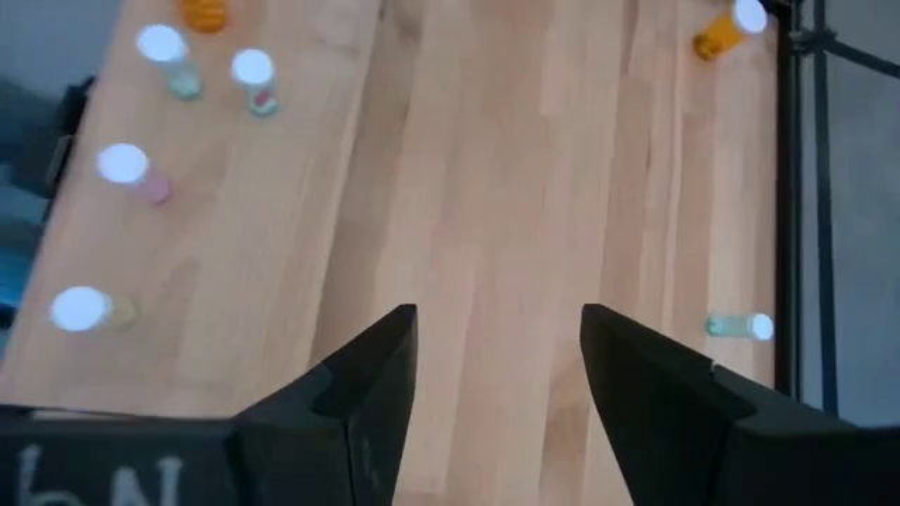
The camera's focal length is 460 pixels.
Would a person facing the camera need to reach to their left to get the small cap at pixel [79, 309]?
=> no
Would a gripper starting at the left edge of the image have more or less risk of hitting the wide orange bottle at pixel [207, 23] than one at the right edge?
=> more
Suppose the wide orange bottle at pixel [207, 23] gets bumped rightward in the photo. Does that move it toward the centre?
=> yes
